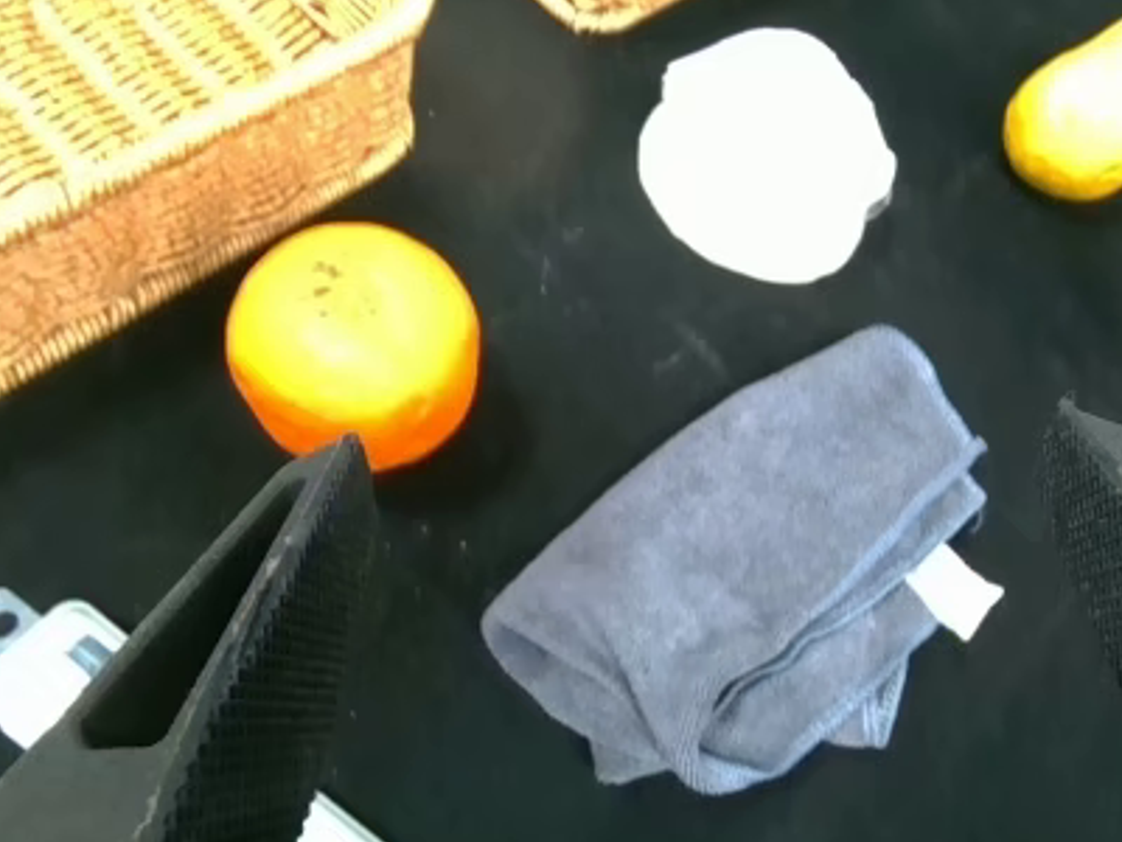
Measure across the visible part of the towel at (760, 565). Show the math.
True size ≈ 11.8 cm
Edges: (658, 449), (893, 717)
Apparent size = sqrt((893 - 658)^2 + (717 - 449)^2) = 356 px
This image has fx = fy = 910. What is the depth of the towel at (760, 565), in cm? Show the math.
Distance = focal length * true size / apparent size = 910 * 11.8 / 356 = 30.2 cm
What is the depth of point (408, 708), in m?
0.268
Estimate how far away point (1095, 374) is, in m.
0.404
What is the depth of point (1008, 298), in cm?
40.6
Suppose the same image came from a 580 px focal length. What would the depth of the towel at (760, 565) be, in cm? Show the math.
Distance = focal length * true size / apparent size = 580 * 11.8 / 356 = 19.2 cm
